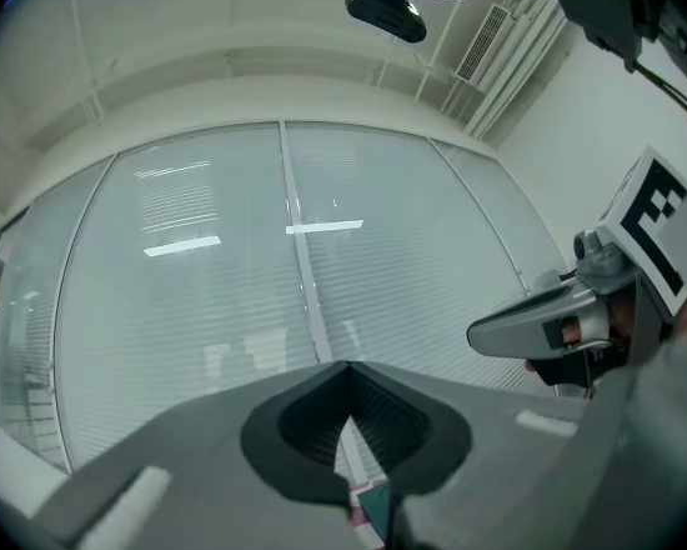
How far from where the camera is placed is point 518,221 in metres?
1.018

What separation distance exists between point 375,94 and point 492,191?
1.342 meters

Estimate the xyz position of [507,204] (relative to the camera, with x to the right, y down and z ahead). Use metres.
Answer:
(1.207, -0.506, 1.063)

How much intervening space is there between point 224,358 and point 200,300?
0.171m

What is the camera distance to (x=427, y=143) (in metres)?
1.091

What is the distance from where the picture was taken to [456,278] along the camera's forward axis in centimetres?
68.6

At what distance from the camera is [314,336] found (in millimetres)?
493

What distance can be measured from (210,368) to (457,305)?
31.87 inches

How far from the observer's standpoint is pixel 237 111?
0.808 meters

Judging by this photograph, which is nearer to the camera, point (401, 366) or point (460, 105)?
point (401, 366)

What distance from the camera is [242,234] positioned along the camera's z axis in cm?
55.5

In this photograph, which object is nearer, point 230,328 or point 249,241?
point 230,328

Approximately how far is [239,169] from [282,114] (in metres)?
0.558

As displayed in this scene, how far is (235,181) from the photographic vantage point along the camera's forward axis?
2.053 feet

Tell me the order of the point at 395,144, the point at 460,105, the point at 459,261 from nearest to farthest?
the point at 459,261
the point at 395,144
the point at 460,105

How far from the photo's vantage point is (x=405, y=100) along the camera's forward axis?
1411 mm

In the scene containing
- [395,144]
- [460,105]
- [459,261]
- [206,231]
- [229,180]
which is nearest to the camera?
[206,231]

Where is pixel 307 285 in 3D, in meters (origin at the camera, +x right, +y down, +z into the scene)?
(-0.104, 0.031, 0.544)

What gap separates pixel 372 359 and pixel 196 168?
0.989 meters

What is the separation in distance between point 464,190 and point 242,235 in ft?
3.881

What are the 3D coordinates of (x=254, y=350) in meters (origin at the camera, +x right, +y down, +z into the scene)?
(-0.229, 0.196, 0.443)

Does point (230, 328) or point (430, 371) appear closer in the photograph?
point (230, 328)

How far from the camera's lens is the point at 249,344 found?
1.462 ft
